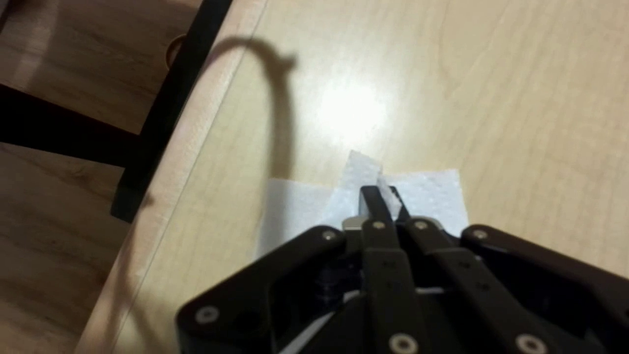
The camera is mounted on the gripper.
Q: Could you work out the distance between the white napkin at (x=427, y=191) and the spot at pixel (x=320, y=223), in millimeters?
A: 54 millimeters
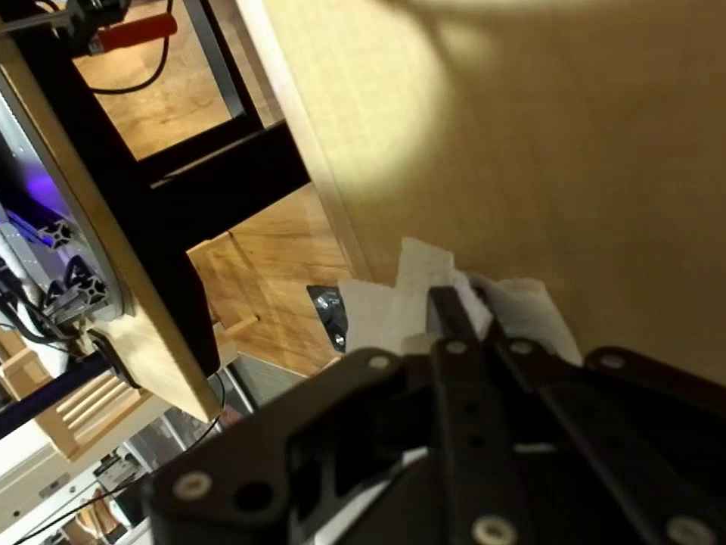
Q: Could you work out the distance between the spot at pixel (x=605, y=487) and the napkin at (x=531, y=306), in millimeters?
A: 80 millimeters
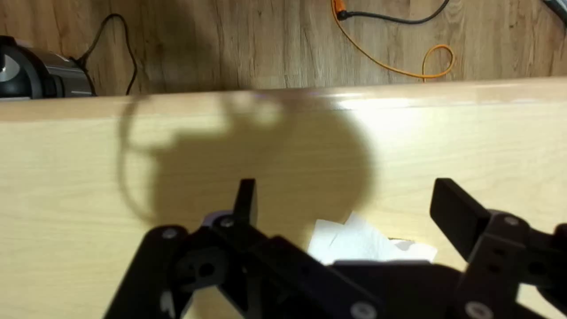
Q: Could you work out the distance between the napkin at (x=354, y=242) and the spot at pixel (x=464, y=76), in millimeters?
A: 957 millimeters
